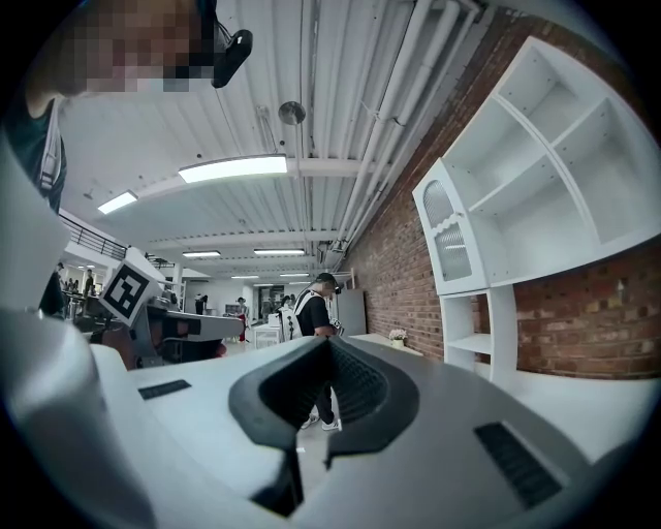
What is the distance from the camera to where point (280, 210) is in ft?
8.697

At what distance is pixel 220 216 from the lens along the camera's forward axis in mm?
2586

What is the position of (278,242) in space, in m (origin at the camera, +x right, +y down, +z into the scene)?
(-1.239, -0.432, 3.446)

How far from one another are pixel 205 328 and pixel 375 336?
234.3 centimetres

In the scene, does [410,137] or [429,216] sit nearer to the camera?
[429,216]

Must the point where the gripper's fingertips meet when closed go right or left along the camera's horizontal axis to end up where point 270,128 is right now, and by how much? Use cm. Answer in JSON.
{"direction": "left", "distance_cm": 61.0}

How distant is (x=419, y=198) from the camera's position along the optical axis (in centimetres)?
80.8

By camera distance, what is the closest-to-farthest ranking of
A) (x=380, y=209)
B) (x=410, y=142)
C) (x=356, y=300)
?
(x=410, y=142) → (x=380, y=209) → (x=356, y=300)

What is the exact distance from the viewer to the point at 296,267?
460.2 cm

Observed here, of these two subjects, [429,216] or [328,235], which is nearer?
[429,216]

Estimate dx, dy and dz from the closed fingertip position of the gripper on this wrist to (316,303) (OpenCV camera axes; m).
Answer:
(-0.121, 0.291, 1.131)

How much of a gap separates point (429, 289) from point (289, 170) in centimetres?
180.7

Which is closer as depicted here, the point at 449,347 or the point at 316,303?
the point at 449,347

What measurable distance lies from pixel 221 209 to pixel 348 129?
7.985 ft

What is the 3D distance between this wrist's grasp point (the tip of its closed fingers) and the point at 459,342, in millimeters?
863

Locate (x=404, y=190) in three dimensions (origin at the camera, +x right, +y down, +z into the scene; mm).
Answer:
(743, -727, 1440)

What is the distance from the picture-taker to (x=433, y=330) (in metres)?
1.083

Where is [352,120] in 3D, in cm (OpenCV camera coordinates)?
(19.8, -136.7, 119.7)

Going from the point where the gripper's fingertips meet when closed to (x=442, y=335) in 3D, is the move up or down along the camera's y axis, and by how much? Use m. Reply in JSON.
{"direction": "down", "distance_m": 0.515}

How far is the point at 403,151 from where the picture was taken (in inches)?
46.00

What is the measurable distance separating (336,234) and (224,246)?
8.961ft

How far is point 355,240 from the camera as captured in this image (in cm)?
334.3

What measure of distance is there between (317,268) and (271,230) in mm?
1850

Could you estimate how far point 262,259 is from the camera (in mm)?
4428

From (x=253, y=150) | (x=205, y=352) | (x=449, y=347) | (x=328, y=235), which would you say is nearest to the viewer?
(x=205, y=352)

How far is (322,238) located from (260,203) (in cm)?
157.1

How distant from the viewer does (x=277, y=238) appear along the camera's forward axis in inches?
133.28
